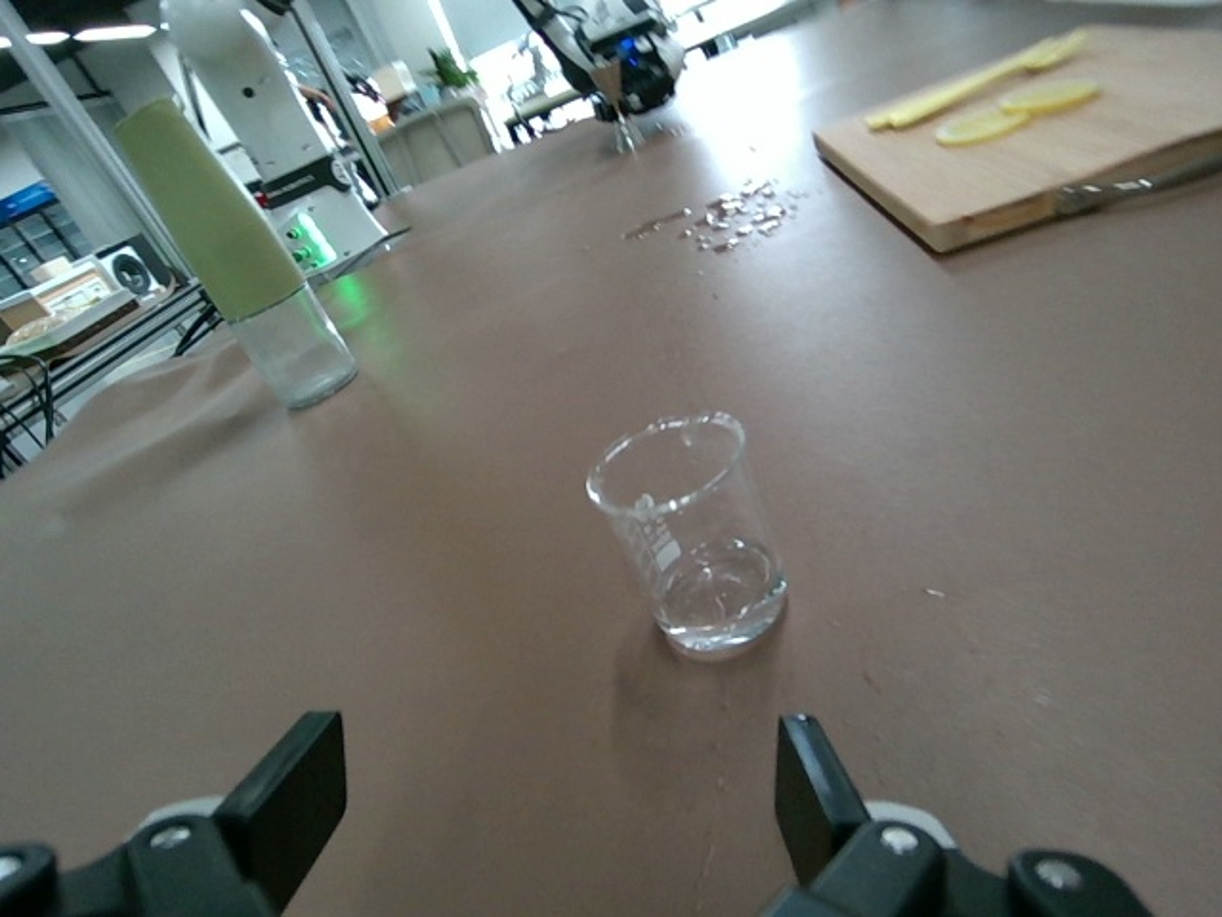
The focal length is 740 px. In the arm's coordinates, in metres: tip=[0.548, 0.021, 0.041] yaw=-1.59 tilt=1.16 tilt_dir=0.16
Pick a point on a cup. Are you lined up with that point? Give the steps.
Cup: pixel (718, 572)
Going straight down, the gripper lands at: (640, 839)
Error right in the picture: about 0.036 m
Error up in the picture: about 0.066 m
Picture right, in the arm's axes = (cos(yaw), sin(yaw)) = (cos(-1.59), sin(-1.59)) = (-0.019, -1.000)
Picture up, in the arm's axes = (-sin(yaw), cos(yaw)) = (1.000, -0.019)
Move = error right * picture right + error up * picture up = 0.036 * (-0.019, -1.000) + 0.066 * (1.000, -0.019) = (0.065, -0.037) m
Target = tip + move = (0.548, 0.021) + (0.065, -0.037) = (0.613, -0.016) m
Distance to move = sqrt(0.065^2 + (-0.037)^2) = 0.075 m
Lined up (within 0.02 m)? 0.075 >= 0.02, so no
